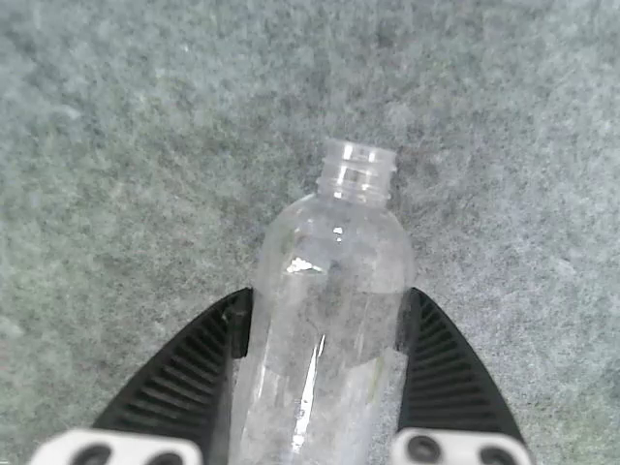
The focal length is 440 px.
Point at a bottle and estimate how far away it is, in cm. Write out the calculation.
Location: (317, 370)
Endpoints: (254, 296), (396, 323)
Size in pixels = sqrt((396 - 254)**2 + (323 - 296)**2) = 145 px
Physical size ~ 4.6 cm
Distance from the camera = focal length * physical size / size in pixels = 440 * 4.6 / 145 = 14.0 cm
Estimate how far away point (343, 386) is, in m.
0.14
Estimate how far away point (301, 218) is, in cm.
13.5
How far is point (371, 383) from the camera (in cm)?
14.2
